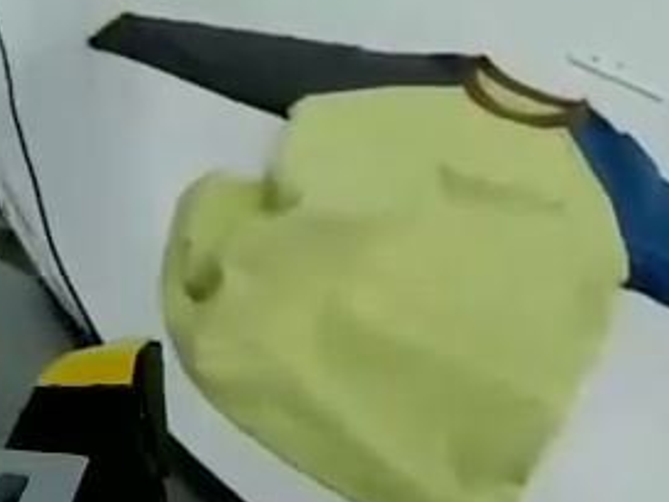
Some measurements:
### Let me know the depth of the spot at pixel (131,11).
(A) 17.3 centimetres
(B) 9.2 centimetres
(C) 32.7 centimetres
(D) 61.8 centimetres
D

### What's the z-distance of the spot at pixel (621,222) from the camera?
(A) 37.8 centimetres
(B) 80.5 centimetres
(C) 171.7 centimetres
A

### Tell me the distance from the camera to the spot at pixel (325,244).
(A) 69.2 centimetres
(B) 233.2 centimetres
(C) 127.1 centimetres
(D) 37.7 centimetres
D

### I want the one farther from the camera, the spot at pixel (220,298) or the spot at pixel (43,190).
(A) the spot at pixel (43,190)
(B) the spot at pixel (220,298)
A

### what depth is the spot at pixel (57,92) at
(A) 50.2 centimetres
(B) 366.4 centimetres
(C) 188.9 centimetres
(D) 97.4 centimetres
A

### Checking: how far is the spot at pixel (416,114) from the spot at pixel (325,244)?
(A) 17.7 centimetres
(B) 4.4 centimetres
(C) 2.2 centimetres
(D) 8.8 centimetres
A

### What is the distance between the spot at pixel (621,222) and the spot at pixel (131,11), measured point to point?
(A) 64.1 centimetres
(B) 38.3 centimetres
A

